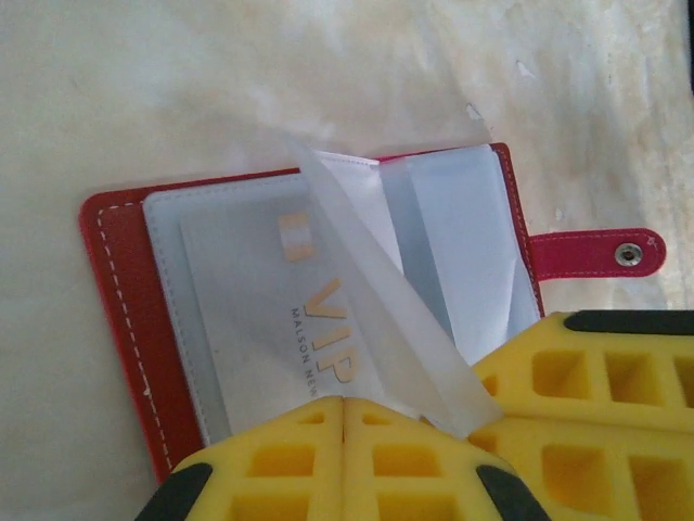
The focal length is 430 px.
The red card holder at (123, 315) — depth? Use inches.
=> 3 inches from the camera.
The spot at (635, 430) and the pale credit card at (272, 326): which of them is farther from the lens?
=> The pale credit card at (272, 326) is more distant.
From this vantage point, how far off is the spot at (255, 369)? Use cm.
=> Approximately 10 centimeters.
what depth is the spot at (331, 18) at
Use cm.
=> Somewhere near 12 centimeters.
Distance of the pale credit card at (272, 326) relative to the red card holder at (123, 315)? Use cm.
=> Best guess: 3 centimeters.
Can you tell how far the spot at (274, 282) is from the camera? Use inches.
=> About 4 inches from the camera.
